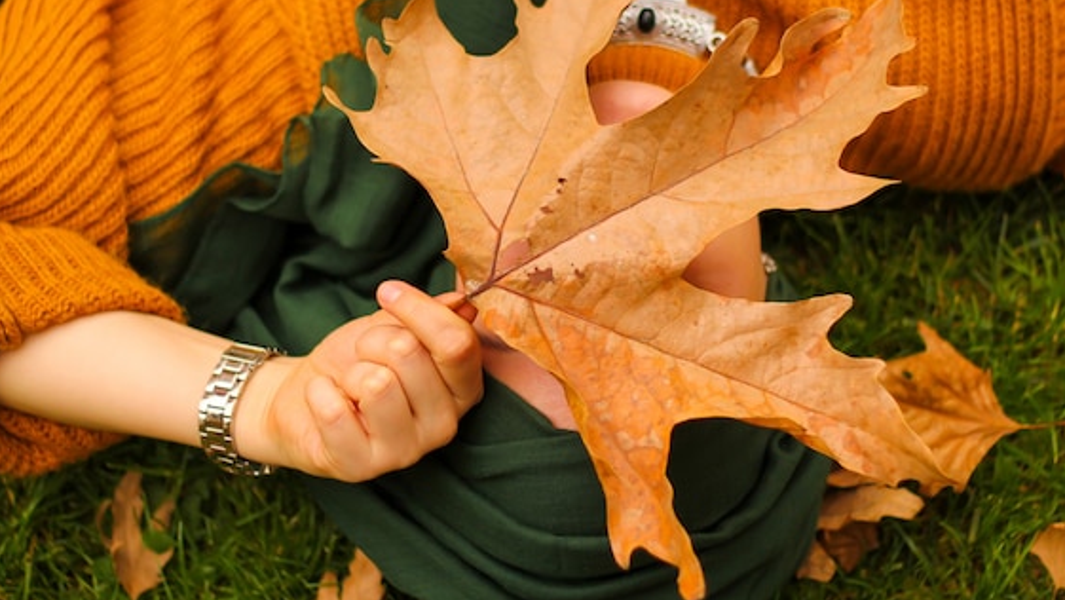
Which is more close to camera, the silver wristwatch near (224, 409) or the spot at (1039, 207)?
The silver wristwatch near (224, 409)

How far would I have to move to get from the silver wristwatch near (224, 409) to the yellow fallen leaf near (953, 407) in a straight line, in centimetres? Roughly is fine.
35 cm

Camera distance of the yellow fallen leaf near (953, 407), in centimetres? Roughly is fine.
92 cm

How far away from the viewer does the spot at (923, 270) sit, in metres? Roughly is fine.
1.00 m

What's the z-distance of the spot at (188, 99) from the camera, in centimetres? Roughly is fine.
86 cm

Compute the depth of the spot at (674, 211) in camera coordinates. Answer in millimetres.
685 mm

